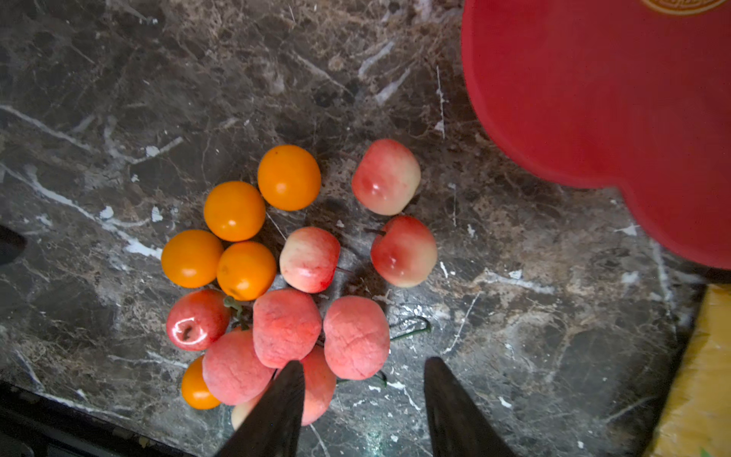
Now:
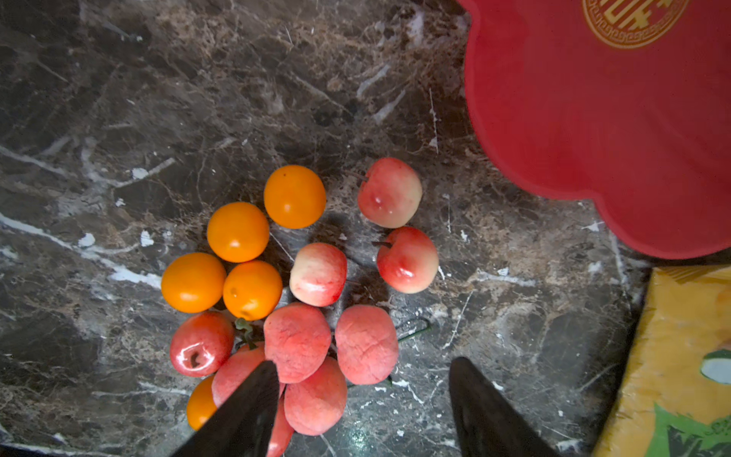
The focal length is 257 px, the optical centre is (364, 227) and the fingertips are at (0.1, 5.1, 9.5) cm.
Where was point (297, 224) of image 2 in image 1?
[291, 207]
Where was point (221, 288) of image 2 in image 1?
[216, 266]
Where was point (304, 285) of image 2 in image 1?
[291, 268]
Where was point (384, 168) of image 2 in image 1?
[378, 149]
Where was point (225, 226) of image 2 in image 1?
[221, 204]
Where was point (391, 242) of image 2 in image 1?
[385, 230]
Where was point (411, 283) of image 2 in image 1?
[405, 276]
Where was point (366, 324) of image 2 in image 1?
[353, 315]
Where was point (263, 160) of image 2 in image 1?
[263, 141]
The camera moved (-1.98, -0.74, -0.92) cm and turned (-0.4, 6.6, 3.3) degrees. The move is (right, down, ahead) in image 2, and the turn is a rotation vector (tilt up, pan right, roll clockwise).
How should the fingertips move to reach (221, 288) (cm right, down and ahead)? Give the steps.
Match in image 1: (216, 266)
Lens distortion: small
Without the rotation = (216, 266) rotated by (0.4, -6.6, -3.3) degrees = (177, 277)
Disparity in x = 177 - 221 = -44 px
Pixels from centre = 177 - 364 = -187 px
Depth = (focal length × move right - pixels from centre × move ahead) / disparity = (257 × (-1.98) - (-187) × (-0.92)) / (-44) = (-508.86 - 172.04) / (-44) = -680.9 / (-44) = 15.5 cm
Right of the camera ≈ -8.6 cm
Down from the camera ≈ 3.4 cm
From the fingertips = (right, down, depth) - fingertips = (-8.6, 3.4, 15.5) - (0.1, 5.1, 9.5) = (-8.7, -1.7, 6.0) cm
If I closed now, would that point be between the fingertips? no
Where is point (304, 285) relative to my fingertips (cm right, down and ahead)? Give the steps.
Match in image 1: (291, 268)
Lens distortion: small
Without the rotation = (291, 268) rotated by (0.4, -6.6, -3.3) degrees = (260, 273)
Disparity in x = 260 - 304 = -44 px
Pixels from centre = 260 - 364 = -104 px
Depth = (focal length × move right - pixels from centre × move ahead) / disparity = (257 × (-1.98) - (-104) × (-0.92)) / (-44) = (-508.86 - 95.68) / (-44) = -604.54 / (-44) = 13.7 cm
Right of the camera ≈ -3.2 cm
Down from the camera ≈ 2.9 cm
From the fingertips = (right, down, depth) - fingertips = (-3.2, 2.9, 13.7) - (0.1, 5.1, 9.5) = (-3.3, -2.2, 4.2) cm
If I closed now, would that point be between the fingertips? no
